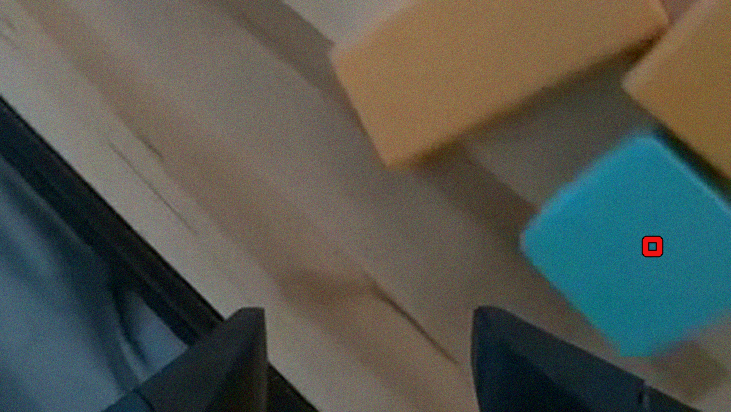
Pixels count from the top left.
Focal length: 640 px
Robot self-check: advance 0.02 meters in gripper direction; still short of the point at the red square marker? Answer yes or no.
No.
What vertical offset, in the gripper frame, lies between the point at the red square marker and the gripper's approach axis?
In the wrist camera image, the vertical offset of the point at the red square marker from the gripper's pointing line is 0.012 meters up.
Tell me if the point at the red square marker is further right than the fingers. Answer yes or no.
Yes.
